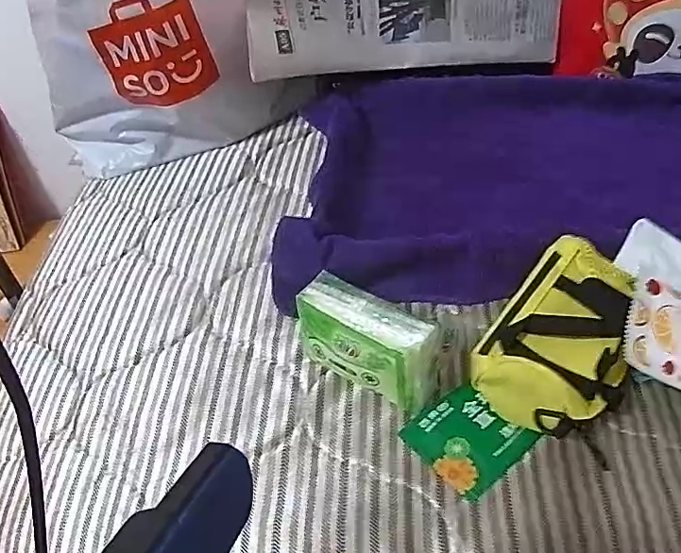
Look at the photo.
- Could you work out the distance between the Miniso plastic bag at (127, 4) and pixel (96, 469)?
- about 30.3 centimetres
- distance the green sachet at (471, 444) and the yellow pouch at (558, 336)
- about 7.1 centimetres
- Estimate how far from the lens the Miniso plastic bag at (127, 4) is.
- about 36.6 centimetres
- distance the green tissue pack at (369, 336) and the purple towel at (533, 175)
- about 21.9 centimetres
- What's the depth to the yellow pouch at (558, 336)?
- about 27.7 centimetres
